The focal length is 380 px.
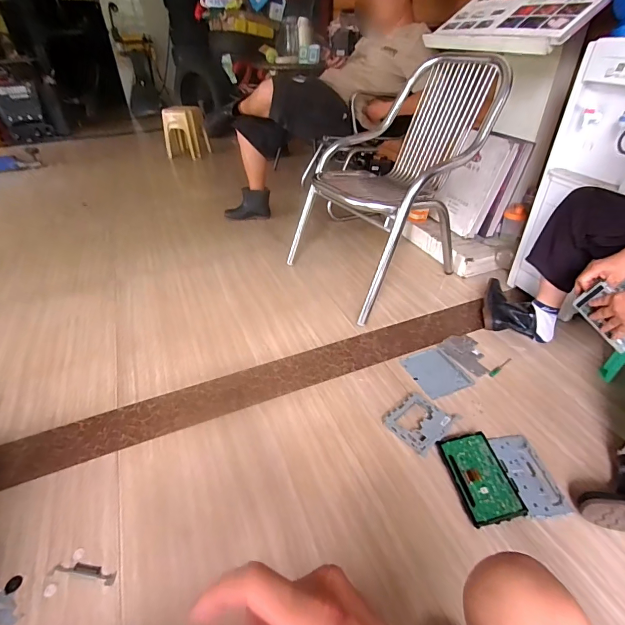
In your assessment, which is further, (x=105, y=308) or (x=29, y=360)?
(x=105, y=308)

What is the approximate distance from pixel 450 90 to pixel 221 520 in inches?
60.36

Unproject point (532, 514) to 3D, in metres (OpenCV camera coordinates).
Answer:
(0.467, 0.428, 0.813)

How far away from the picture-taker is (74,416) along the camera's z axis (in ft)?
3.48

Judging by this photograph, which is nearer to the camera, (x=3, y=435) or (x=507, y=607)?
(x=507, y=607)

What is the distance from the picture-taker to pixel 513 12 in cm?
120.9

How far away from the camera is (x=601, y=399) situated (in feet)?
3.39

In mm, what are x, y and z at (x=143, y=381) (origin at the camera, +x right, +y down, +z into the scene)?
(-508, 208, 1150)

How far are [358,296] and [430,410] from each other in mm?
553

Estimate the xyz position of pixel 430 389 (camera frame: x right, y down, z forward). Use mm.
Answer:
(343, 224, 1110)

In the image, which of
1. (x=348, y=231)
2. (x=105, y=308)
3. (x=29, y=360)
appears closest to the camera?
(x=29, y=360)

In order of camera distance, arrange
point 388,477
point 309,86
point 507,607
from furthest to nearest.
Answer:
point 309,86
point 388,477
point 507,607

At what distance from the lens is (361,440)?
95.9 centimetres

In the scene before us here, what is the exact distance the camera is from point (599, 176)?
3.558 ft

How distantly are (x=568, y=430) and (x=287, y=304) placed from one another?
93.7 centimetres

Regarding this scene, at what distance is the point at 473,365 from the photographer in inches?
45.26

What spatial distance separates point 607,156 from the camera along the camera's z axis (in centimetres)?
104.7

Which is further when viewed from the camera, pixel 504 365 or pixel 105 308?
pixel 105 308

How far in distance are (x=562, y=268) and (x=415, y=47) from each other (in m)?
1.13

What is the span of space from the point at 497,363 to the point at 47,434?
125.8 centimetres

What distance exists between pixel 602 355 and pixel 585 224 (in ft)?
1.28

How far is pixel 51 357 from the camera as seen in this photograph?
1.23 meters

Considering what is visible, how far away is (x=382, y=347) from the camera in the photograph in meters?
1.26
